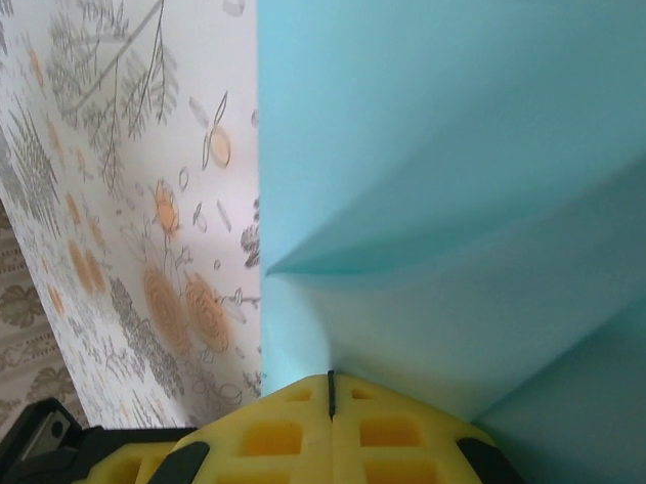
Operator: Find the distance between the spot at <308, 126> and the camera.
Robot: That's 7.5 cm.
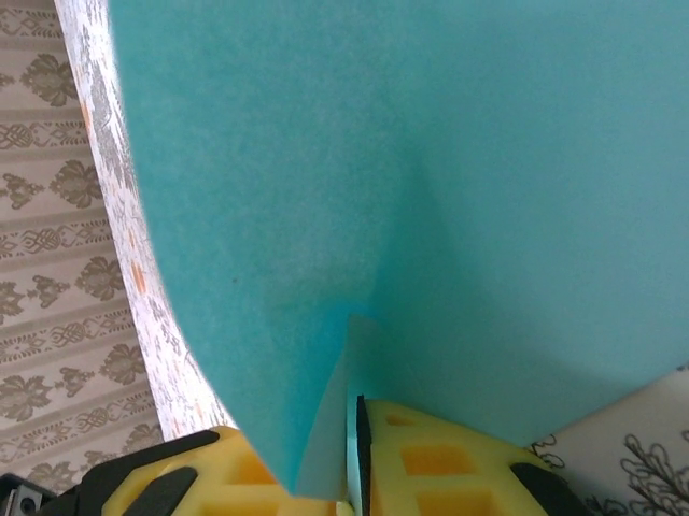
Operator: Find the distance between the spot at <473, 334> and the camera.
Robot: That's 6.9 cm.
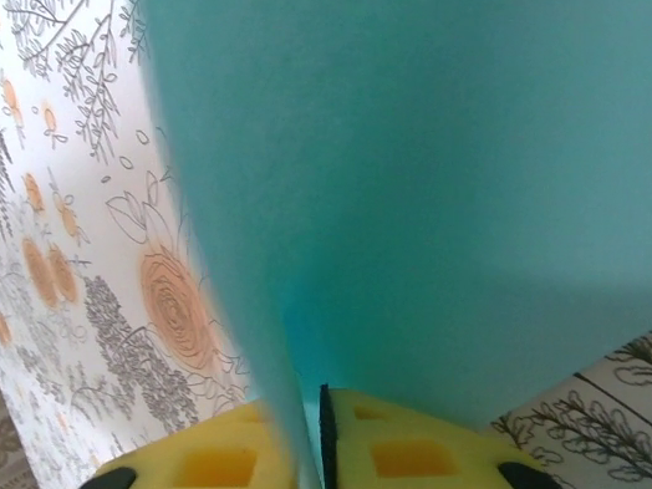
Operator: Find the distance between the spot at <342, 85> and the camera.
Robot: That's 7.6 cm.
